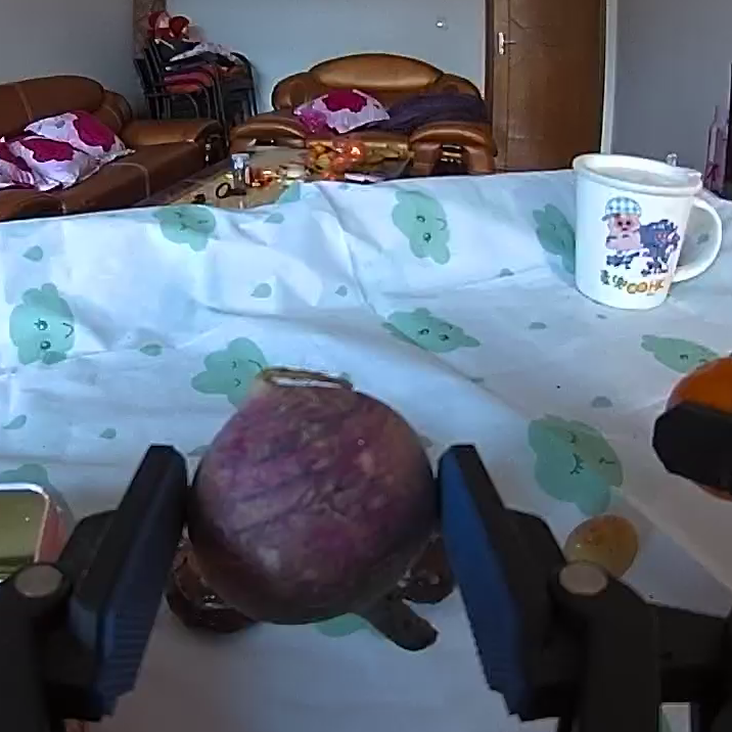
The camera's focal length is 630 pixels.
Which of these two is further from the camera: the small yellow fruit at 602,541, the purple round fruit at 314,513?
the small yellow fruit
